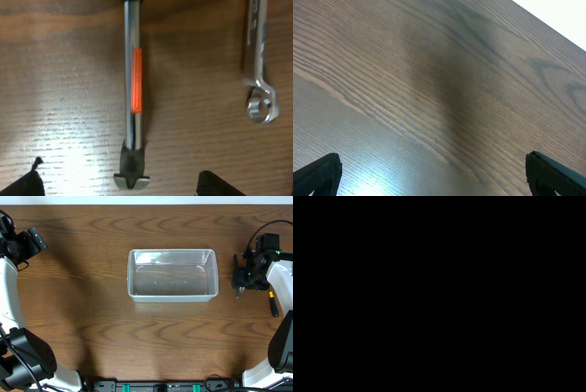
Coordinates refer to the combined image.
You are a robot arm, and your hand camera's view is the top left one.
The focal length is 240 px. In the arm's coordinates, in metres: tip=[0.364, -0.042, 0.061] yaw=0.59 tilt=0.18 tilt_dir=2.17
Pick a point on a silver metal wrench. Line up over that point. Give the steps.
Silver metal wrench: pixel (259, 54)
Going straight down, the gripper lands at: (119, 127)
Gap right in the picture ≈ 0.081 m
Gap up in the picture ≈ 0.051 m
Picture right, in the arm's axes = (cos(yaw), sin(yaw)) = (cos(0.59), sin(0.59)) = (0.831, 0.556)
Picture up, in the arm's axes = (-sin(yaw), cos(yaw)) = (-0.556, 0.831)
Move = gap right × picture right + gap up × picture up = 0.081 × (0.831, 0.556) + 0.051 × (-0.556, 0.831) = (0.039, 0.087) m
Goal = tip + move = (0.364, -0.042) + (0.039, 0.087) = (0.403, 0.045) m
Distance to move = √(0.039² + 0.087²) = 0.095 m
Lined up before the move (within 0.02 m)? 0.095 ≥ 0.02, so no
